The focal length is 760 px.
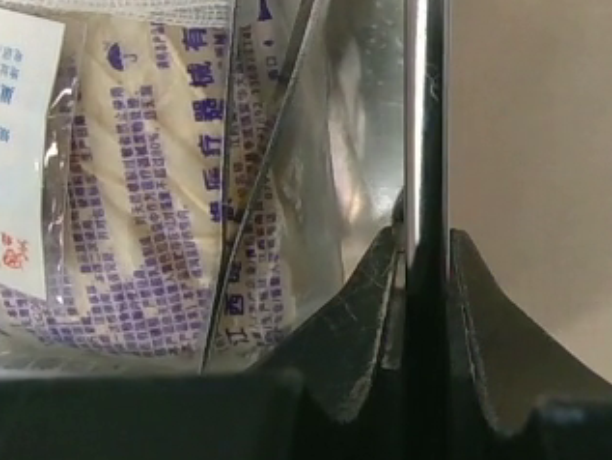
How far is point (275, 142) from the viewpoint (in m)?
0.15

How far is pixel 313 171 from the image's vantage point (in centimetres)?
15.5

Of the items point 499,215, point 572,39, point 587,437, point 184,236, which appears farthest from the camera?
point 499,215

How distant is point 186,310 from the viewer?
0.16 m

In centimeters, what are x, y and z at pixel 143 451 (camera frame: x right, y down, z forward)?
(-0.7, 0.9, 3.5)

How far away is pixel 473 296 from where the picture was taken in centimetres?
10.5

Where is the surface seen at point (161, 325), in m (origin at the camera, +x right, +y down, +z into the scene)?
(-0.028, 0.018, 0.159)

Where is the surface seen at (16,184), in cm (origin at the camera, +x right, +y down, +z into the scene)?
(-5.3, -0.9, 15.1)

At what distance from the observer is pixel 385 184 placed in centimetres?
15.5

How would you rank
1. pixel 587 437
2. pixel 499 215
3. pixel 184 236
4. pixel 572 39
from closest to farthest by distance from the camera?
pixel 587 437, pixel 184 236, pixel 572 39, pixel 499 215

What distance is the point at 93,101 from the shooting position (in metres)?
0.14

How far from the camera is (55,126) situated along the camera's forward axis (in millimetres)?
145

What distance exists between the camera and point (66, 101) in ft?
0.47

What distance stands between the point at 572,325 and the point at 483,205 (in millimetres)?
45

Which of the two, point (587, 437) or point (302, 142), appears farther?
point (302, 142)

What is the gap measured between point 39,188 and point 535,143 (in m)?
0.12

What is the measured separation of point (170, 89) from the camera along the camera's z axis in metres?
0.14

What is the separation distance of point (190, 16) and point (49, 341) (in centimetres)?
7.3

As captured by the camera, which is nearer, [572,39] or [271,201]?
[271,201]

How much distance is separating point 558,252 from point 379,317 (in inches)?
5.07

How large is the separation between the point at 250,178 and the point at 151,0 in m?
0.04

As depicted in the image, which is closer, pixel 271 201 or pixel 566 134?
pixel 271 201
